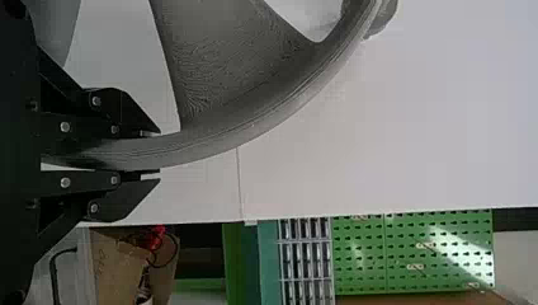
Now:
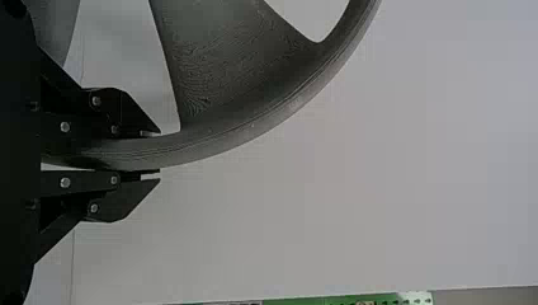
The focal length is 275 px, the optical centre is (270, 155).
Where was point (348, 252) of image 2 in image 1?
[486, 170]
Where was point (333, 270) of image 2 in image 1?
[471, 186]
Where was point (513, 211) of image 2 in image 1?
out of view
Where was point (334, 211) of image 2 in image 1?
[474, 133]
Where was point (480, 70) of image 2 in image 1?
out of view
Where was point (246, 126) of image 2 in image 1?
moved
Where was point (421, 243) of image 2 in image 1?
out of view
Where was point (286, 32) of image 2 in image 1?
moved
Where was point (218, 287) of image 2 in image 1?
[367, 202]
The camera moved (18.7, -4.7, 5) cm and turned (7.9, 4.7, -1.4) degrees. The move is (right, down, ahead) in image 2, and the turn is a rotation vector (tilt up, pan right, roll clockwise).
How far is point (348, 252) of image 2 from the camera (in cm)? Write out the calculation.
In image 1: (486, 170)
Lens distortion: small
With the camera's turn undone = (486, 170) rotated by (-7.9, -4.7, 1.4) degrees = (454, 211)
Disparity in x = 454 − 348 = 106 px
Pixels from centre = 454 − 270 = 184 px
Depth = (focal length × move right − pixels from centre × move ahead) ÷ disparity = (275 × 18.7 − 184 × 5) ÷ 106 = (5142.5 − 920) ÷ 106 = 4222.5 ÷ 106 = 39.8 cm
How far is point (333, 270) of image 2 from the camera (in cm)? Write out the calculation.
In image 1: (471, 186)
Lens distortion: small
With the camera's turn undone = (471, 186) rotated by (-7.9, -4.7, 1.4) degrees = (442, 227)
Disparity in x = 442 − 333 = 109 px
Pixels from centre = 442 − 270 = 172 px
Depth = (focal length × move right − pixels from centre × move ahead) ÷ disparity = (275 × 18.7 − 172 × 5) ÷ 109 = (5142.5 − 860) ÷ 109 = 4282.5 ÷ 109 = 39.3 cm
